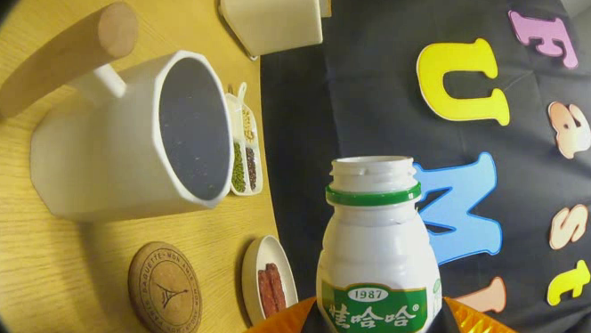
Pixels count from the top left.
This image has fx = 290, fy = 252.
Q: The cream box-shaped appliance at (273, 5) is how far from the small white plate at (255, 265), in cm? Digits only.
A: 45
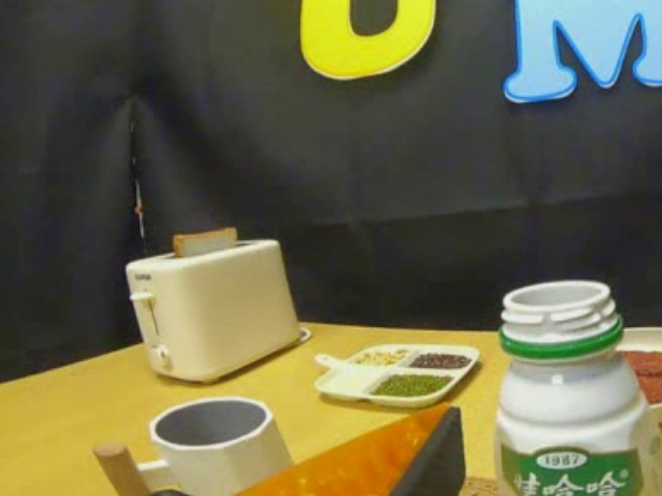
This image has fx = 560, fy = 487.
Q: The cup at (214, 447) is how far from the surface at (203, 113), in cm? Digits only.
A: 112
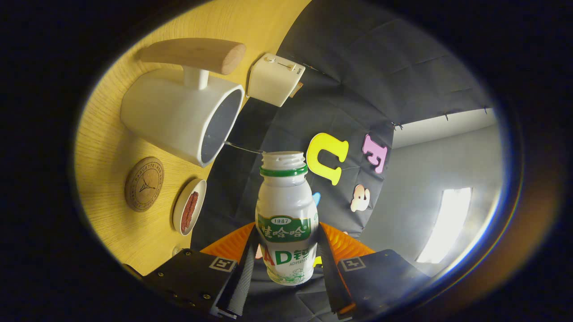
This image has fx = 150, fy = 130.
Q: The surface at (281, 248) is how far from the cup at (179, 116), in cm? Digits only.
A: 13
